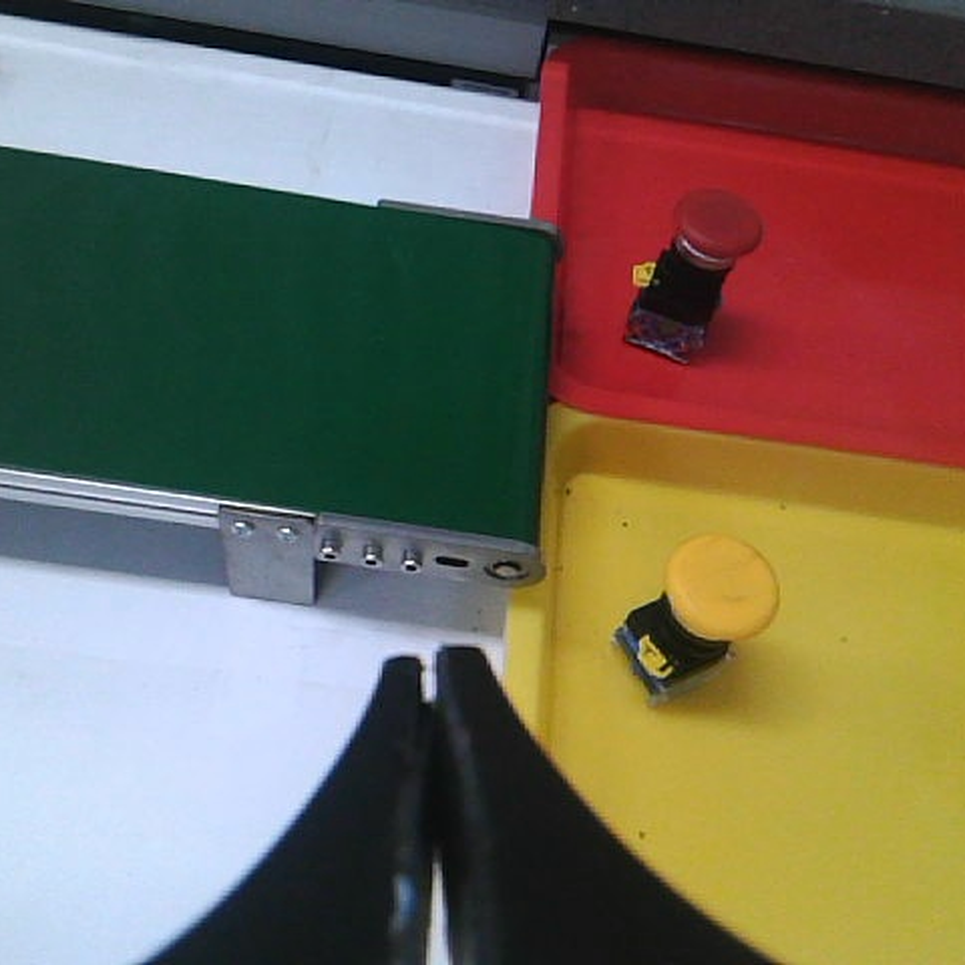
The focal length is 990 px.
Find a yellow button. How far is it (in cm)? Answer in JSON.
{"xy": [720, 584], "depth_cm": 32.9}
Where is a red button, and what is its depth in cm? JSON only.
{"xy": [720, 226], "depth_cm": 41.4}
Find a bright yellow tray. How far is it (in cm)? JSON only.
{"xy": [859, 795], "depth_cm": 37.1}
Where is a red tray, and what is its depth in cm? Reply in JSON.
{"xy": [899, 316], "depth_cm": 50.0}
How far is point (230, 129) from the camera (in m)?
0.531
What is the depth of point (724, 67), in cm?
53.8
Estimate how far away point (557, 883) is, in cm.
7.0
